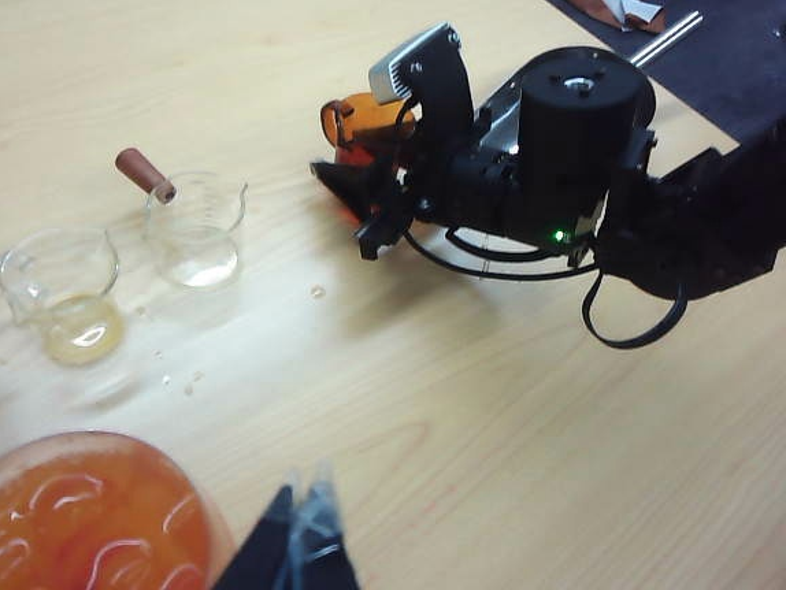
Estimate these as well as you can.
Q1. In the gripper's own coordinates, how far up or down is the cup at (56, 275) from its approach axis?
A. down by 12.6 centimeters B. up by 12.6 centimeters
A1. A.

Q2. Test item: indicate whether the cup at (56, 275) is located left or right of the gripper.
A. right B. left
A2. B.

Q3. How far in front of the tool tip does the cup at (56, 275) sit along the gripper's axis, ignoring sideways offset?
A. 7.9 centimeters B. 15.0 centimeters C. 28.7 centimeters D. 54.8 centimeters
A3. C.

